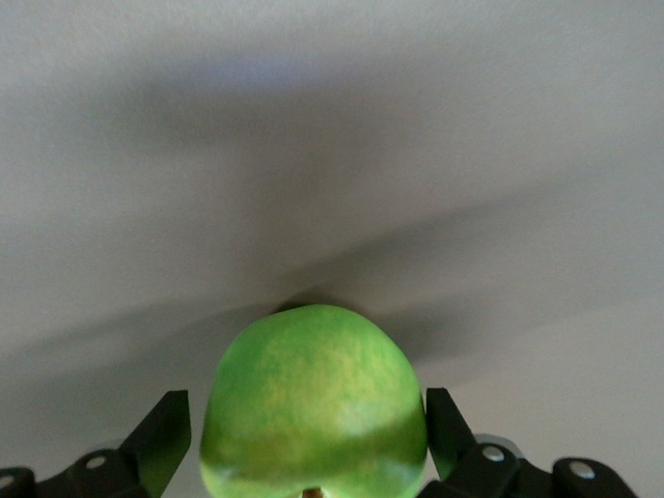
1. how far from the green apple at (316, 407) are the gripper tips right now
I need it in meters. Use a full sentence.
The gap between the jaw tips and the green apple at (316, 407) is about 0.045 meters.
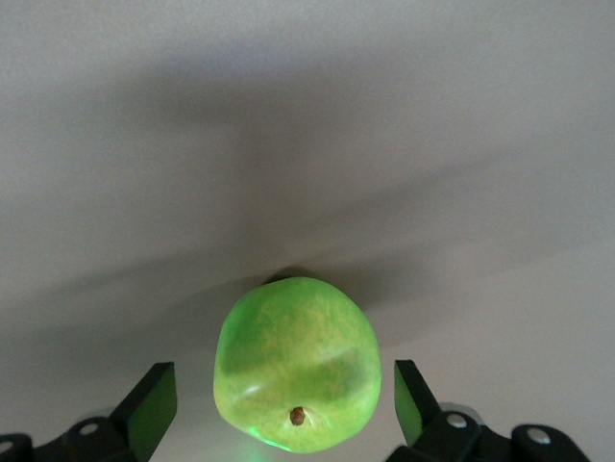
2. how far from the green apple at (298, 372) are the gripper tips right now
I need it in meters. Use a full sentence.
The gap between the jaw tips and the green apple at (298, 372) is about 0.008 meters.
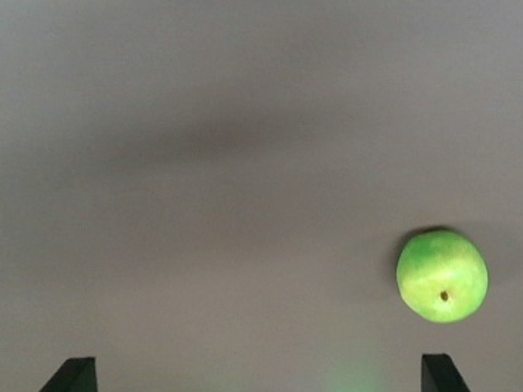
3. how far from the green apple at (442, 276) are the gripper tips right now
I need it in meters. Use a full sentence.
The gap between the jaw tips and the green apple at (442, 276) is about 0.356 meters.
